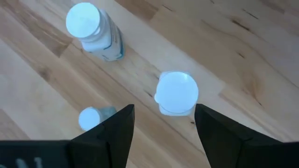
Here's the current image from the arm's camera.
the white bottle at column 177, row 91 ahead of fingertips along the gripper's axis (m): 0.033
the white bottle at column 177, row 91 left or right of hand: right
